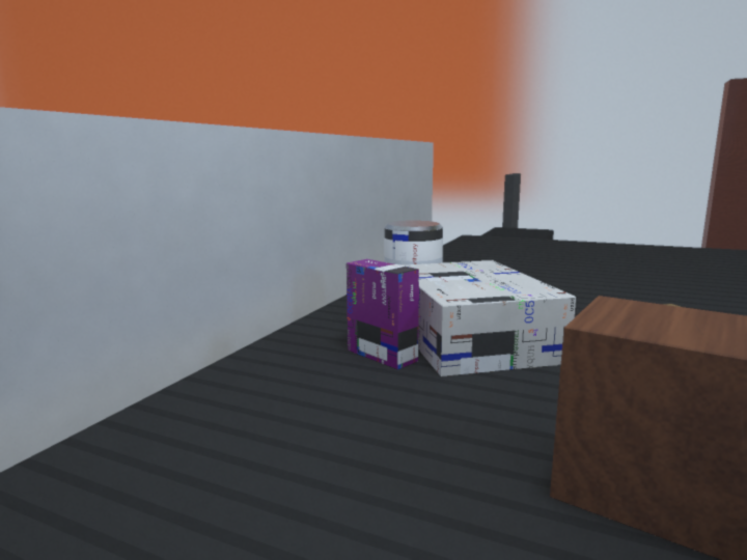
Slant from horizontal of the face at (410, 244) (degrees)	90 degrees
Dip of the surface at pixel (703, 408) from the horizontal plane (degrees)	90 degrees
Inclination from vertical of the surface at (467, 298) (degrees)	90 degrees
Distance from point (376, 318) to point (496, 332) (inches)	4 in
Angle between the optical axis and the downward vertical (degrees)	77 degrees
